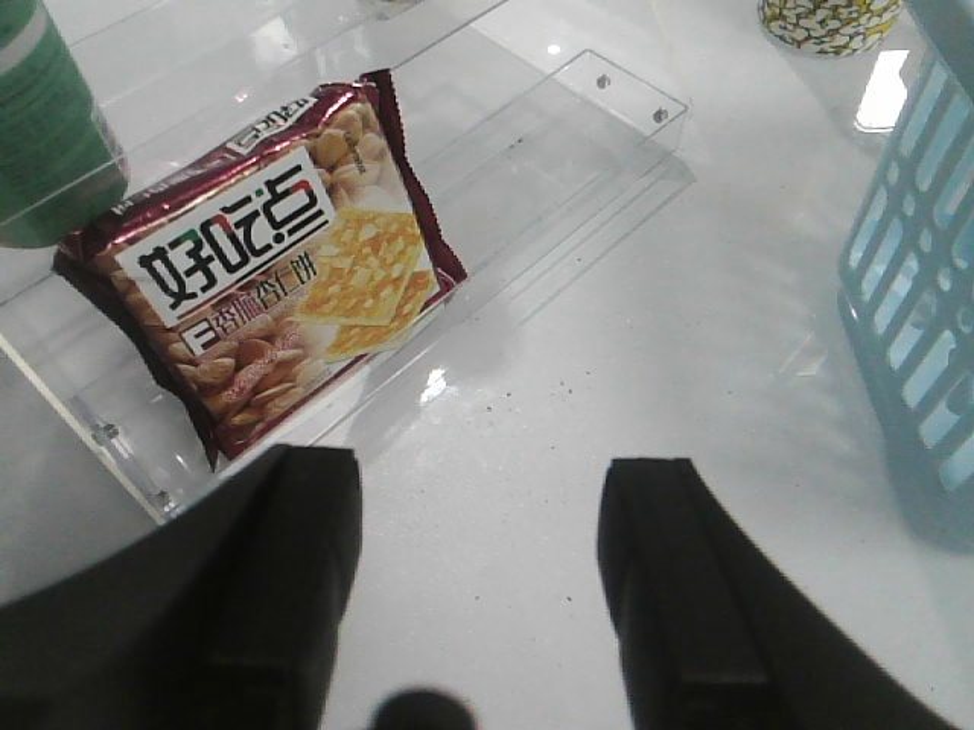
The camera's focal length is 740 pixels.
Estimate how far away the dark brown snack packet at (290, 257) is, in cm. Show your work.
True size ≈ 13.6 cm
Opposite edges: (140, 353), (415, 179)
Size in pixels = √((415 − 140)² + (353 − 179)²) = 325 px
Distance from the camera = focal length × true size ÷ size in pixels = 740 × 13.6 ÷ 325 = 31.0 cm
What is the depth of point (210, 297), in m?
0.28
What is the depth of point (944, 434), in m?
0.30
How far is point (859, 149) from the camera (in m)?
0.46
